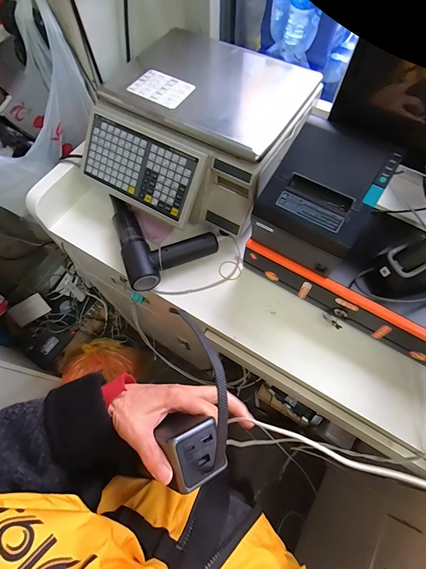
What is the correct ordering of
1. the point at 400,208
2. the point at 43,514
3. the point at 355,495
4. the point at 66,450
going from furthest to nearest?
the point at 355,495
the point at 400,208
the point at 66,450
the point at 43,514

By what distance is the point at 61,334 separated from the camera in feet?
3.813

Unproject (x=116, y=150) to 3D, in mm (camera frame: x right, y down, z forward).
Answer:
(-187, -259, 583)

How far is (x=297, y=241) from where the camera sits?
45.6 cm

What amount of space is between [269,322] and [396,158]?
327mm

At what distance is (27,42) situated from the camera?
1.799 ft

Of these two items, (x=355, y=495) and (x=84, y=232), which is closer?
(x=84, y=232)

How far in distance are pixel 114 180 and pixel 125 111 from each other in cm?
12.7

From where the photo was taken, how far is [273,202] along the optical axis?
0.432 m

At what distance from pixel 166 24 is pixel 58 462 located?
87.9cm

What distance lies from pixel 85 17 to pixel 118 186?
0.991ft

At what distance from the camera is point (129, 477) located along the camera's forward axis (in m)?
0.343

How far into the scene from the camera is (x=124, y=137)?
1.865ft

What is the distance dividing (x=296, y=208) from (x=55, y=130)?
52.5 centimetres

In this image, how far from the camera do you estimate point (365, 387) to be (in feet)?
1.786

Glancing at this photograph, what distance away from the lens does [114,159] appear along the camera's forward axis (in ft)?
1.941

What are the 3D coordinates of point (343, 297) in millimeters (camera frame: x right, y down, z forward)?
(214, 21, 494)

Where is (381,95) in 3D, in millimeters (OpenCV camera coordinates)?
(437, -491, 784)

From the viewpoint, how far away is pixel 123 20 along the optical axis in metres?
0.609

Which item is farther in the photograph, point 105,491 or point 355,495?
point 355,495

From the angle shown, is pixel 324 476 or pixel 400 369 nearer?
pixel 400 369

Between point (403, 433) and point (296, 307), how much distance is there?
0.266 m

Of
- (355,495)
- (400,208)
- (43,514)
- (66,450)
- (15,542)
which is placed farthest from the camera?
(355,495)
